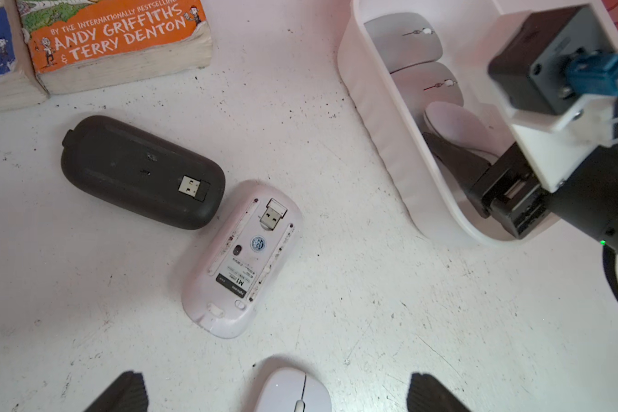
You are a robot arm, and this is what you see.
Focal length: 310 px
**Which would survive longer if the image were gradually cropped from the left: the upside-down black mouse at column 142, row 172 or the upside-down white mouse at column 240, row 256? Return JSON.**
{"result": "the upside-down white mouse"}

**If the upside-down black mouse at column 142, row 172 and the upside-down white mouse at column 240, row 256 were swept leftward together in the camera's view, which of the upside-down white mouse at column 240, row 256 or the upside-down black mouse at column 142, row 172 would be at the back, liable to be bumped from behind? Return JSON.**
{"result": "the upside-down white mouse"}

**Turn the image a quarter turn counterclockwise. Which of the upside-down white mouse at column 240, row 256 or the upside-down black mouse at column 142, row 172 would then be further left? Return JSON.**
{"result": "the upside-down black mouse"}

